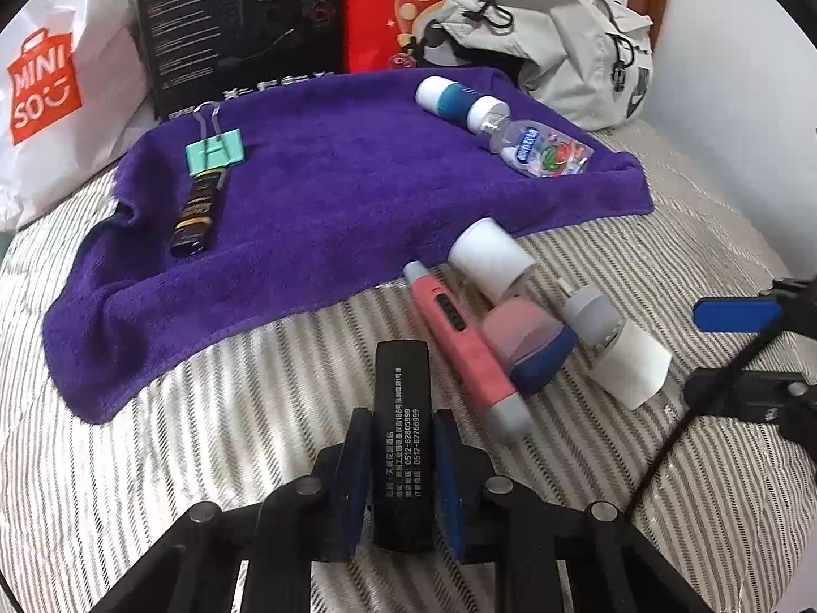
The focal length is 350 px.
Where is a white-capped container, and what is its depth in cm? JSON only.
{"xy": [492, 258], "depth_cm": 14.4}
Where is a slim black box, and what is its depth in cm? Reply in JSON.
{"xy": [400, 436], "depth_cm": 11.5}
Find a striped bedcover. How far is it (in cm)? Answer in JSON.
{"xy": [226, 448], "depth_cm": 11.7}
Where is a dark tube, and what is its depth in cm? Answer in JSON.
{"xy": [198, 213], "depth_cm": 16.8}
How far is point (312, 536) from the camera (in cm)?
6.7
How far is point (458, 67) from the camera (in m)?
0.318
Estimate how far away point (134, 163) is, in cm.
17.0
